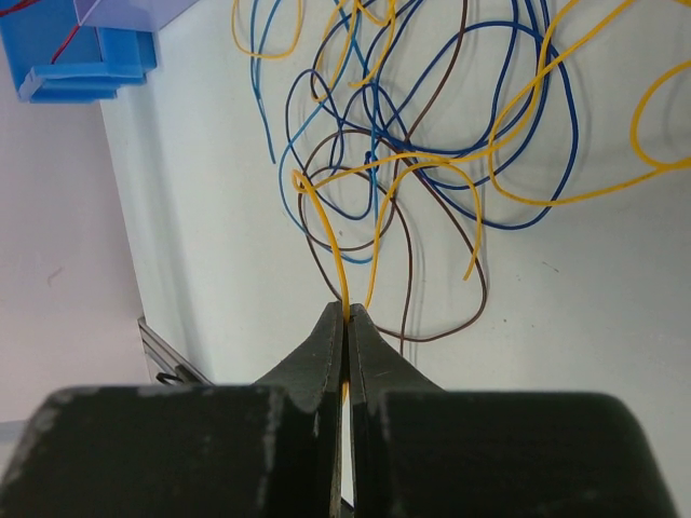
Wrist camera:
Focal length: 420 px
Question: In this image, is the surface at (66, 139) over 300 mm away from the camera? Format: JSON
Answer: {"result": true}

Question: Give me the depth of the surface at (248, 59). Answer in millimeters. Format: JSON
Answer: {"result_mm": 326}

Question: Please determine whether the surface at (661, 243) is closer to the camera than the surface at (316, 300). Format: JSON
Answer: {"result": true}

